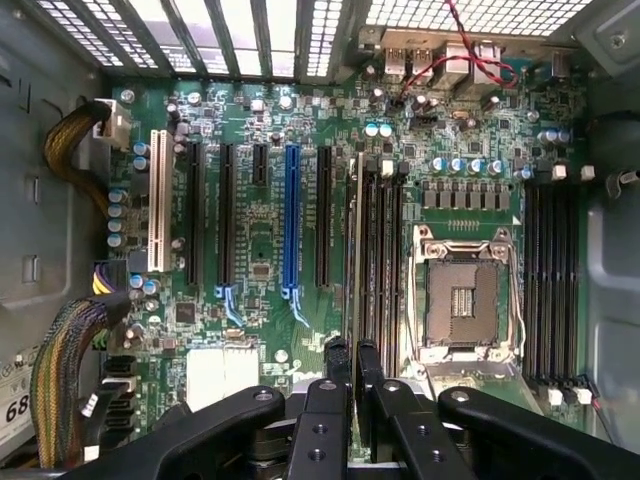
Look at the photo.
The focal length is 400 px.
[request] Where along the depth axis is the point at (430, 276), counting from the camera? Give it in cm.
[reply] About 26.1 cm.
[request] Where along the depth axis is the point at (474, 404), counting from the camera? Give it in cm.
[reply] About 9.9 cm.
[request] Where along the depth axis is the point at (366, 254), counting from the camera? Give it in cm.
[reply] About 25.7 cm.
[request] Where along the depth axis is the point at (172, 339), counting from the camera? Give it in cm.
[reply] About 24.9 cm.
